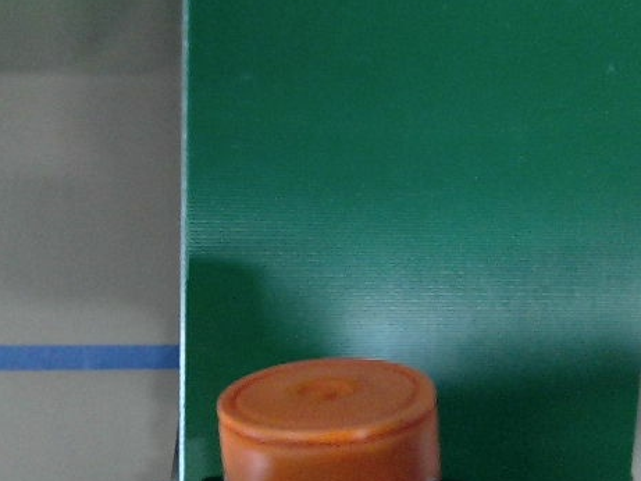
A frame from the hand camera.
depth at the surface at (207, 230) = 18.4 cm
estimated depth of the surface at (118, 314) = 25.3 cm
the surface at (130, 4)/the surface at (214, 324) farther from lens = the surface at (130, 4)
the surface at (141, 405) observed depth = 25.6 cm
